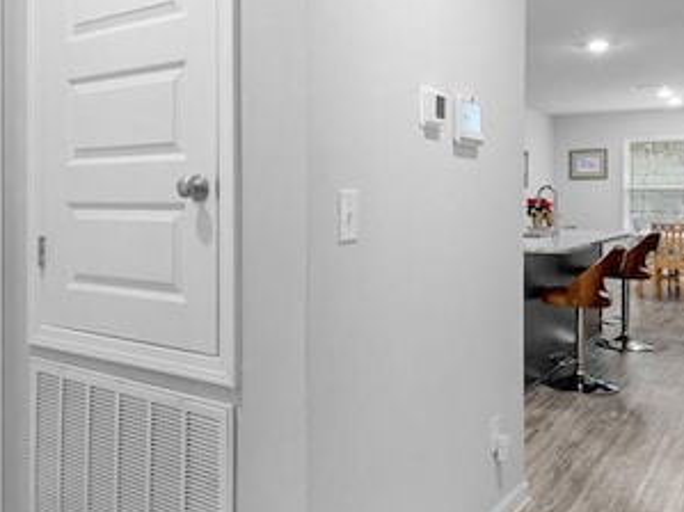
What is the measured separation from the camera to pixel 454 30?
2.28 meters

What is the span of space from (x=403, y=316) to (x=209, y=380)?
57 centimetres

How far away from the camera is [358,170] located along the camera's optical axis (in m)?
1.82

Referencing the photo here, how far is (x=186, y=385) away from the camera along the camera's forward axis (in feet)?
6.18

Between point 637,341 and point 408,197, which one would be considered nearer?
point 408,197

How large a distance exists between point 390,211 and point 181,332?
24.7 inches

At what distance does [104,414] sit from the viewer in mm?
2051

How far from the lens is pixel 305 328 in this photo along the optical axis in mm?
1652

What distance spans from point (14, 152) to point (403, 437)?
143 cm

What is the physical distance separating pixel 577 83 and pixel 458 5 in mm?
6377

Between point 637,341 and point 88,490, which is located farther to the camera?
point 637,341

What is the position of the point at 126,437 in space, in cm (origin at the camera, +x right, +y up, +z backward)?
(-58, -49, -200)

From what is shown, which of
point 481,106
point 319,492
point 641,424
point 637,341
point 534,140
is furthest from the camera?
point 534,140

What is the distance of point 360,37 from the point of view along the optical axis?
1.79 m

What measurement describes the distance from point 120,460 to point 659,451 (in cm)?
270

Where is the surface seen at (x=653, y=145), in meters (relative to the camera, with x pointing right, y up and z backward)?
(4.35, 1.59, -10.62)

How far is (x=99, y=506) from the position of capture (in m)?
2.08

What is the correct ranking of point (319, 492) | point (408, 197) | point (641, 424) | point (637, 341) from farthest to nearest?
point (637, 341)
point (641, 424)
point (408, 197)
point (319, 492)

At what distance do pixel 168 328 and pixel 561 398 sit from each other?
3254 mm

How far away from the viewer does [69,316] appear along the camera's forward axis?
2.12 m

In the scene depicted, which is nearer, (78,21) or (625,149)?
(78,21)

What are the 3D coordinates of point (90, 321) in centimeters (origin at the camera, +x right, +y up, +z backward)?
(-71, -18, -206)

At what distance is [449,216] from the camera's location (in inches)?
91.3
